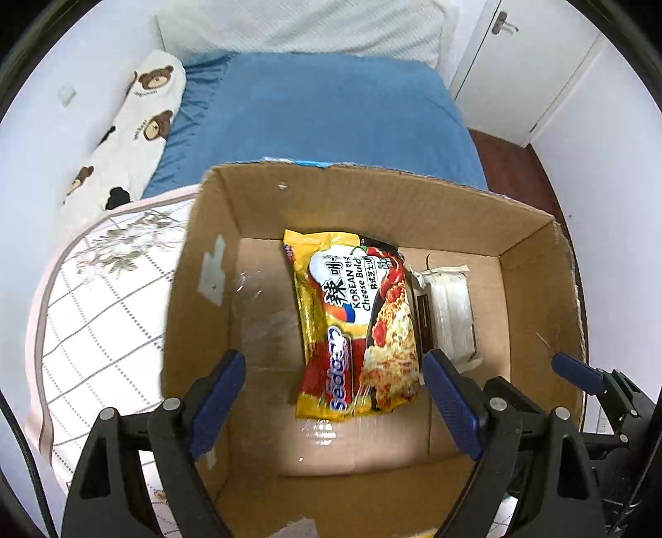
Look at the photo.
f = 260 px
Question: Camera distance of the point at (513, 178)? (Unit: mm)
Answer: about 1319 mm

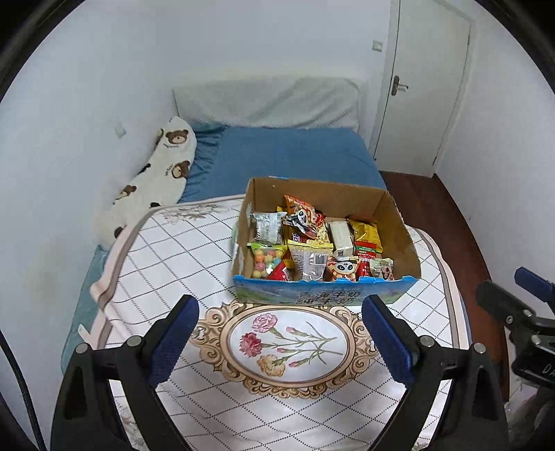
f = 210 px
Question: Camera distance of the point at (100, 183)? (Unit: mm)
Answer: about 782 mm

